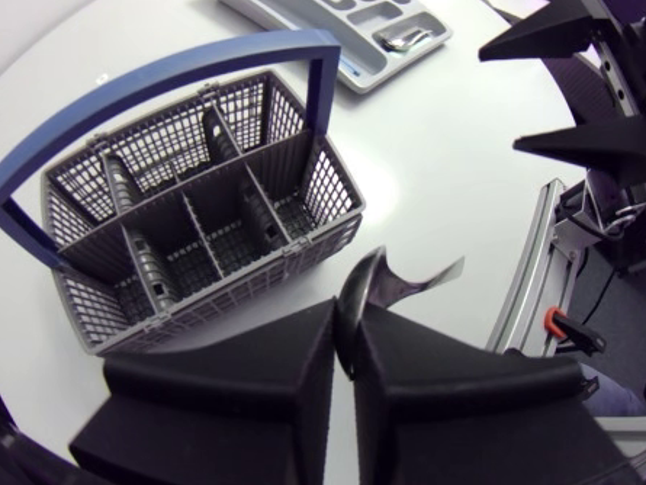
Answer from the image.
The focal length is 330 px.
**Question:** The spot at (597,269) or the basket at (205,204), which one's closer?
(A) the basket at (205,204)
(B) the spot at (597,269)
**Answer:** (A) the basket at (205,204)

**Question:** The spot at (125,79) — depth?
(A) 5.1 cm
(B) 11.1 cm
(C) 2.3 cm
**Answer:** (B) 11.1 cm

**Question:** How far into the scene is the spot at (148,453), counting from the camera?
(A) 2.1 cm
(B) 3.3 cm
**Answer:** (B) 3.3 cm

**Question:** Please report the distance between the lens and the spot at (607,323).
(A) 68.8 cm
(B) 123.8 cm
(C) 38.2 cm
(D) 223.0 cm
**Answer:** (B) 123.8 cm

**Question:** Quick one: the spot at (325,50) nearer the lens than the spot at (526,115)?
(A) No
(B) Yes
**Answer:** (B) Yes

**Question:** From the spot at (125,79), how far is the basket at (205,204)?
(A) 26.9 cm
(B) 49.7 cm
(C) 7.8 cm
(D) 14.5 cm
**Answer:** (D) 14.5 cm

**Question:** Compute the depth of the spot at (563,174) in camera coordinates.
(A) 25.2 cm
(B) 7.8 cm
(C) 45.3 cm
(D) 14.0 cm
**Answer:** (C) 45.3 cm

